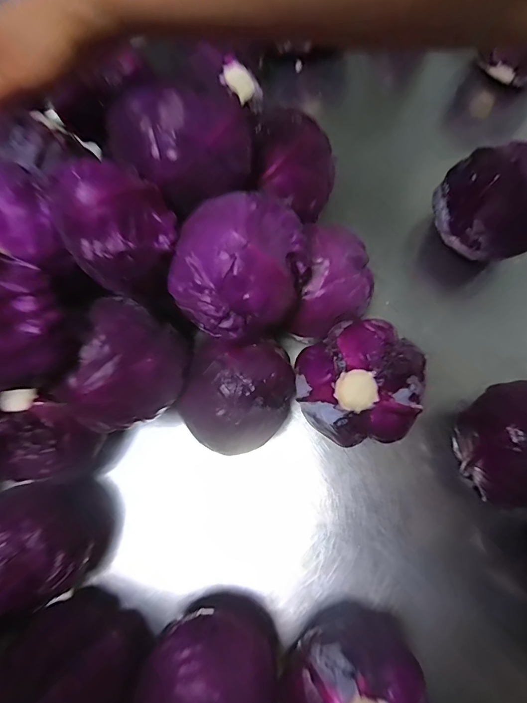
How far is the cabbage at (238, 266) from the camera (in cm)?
27.9
